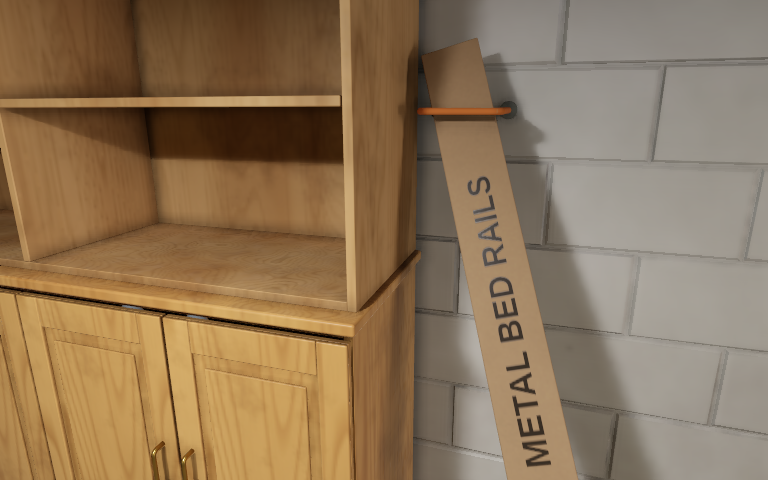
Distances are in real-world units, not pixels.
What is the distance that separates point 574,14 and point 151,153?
3.817 ft

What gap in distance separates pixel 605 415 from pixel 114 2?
1.63 metres

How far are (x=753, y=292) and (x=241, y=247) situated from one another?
116.3 cm

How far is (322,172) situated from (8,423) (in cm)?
100.5

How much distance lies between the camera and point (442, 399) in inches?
53.49

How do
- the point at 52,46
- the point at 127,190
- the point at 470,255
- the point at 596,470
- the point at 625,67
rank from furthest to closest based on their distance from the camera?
the point at 127,190
the point at 596,470
the point at 52,46
the point at 625,67
the point at 470,255

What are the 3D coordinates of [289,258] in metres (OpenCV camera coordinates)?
(-0.217, 0.043, 1.127)

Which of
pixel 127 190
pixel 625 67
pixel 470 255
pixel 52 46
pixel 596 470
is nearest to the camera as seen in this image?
pixel 470 255

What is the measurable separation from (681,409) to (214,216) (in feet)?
4.28

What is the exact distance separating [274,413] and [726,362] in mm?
998

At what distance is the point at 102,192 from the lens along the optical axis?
1.27 metres

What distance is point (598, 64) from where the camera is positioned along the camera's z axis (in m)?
1.04

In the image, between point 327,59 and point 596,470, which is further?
point 596,470

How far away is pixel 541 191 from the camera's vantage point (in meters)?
1.13

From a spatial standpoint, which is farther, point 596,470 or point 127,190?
point 127,190

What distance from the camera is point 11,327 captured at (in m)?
1.12

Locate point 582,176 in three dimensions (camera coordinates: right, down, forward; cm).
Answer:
(44.6, -14.3, 110.0)

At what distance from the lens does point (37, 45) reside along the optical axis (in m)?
1.08

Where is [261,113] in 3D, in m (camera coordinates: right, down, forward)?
(-0.319, -0.330, 1.277)

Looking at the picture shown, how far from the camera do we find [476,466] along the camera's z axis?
1378 mm

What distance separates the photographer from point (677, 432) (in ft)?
3.87

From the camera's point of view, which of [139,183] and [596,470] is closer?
[596,470]

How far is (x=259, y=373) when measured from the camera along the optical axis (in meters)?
0.94
